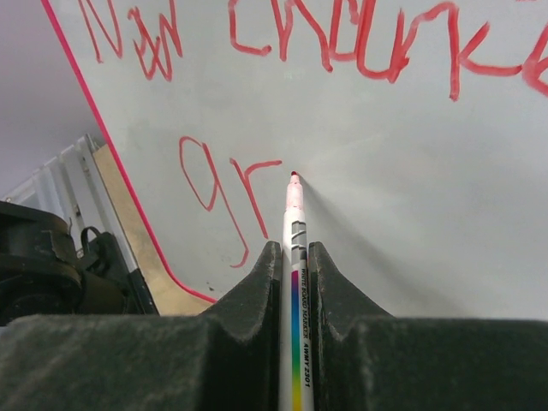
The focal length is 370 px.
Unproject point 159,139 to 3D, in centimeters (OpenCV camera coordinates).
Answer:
(-7.0, -4.1, 23.4)

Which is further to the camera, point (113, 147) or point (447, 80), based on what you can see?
point (113, 147)

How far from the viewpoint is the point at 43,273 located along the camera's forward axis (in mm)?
269

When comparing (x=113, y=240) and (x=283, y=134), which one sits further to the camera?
(x=113, y=240)

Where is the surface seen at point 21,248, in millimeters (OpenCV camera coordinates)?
(-178, 31, 274)

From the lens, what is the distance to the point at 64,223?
319mm

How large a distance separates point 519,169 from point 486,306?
0.246 ft

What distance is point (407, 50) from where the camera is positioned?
0.129 metres

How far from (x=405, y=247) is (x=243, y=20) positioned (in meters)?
0.126

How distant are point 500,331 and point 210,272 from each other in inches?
11.16

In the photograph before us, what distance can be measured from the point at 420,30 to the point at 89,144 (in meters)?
0.541

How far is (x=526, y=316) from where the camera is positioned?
16.0 cm

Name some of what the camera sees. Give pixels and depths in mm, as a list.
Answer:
- white marker (294, 215): 160 mm

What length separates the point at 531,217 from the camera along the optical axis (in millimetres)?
136

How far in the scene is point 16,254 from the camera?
268mm

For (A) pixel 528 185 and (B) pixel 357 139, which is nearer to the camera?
(A) pixel 528 185

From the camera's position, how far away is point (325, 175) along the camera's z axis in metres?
0.179

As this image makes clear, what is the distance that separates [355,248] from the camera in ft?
0.639
